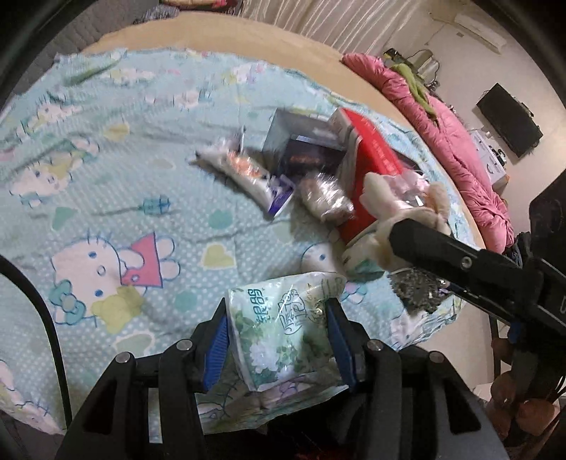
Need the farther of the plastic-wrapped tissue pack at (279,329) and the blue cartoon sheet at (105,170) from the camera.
the blue cartoon sheet
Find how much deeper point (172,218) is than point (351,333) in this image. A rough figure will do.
around 9 cm
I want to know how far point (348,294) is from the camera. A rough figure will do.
around 21 cm
